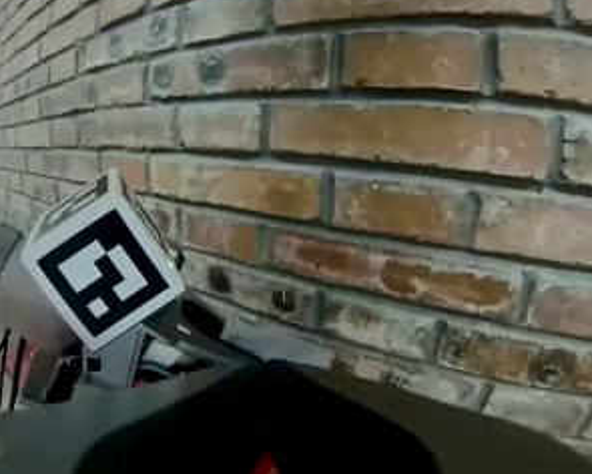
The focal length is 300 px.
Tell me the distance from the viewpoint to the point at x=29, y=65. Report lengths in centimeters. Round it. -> 46 cm
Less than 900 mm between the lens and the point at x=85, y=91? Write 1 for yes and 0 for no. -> 1
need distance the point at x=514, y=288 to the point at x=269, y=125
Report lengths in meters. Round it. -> 0.26 m
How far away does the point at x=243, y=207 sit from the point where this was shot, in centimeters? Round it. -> 31 cm
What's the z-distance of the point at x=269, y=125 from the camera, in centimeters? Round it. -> 28 cm
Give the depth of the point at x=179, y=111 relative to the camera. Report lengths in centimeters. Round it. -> 32 cm
